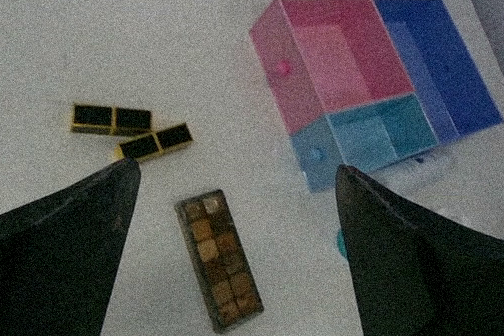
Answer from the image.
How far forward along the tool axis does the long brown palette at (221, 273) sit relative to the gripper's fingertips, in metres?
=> 0.050
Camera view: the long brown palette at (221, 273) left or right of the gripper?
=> left
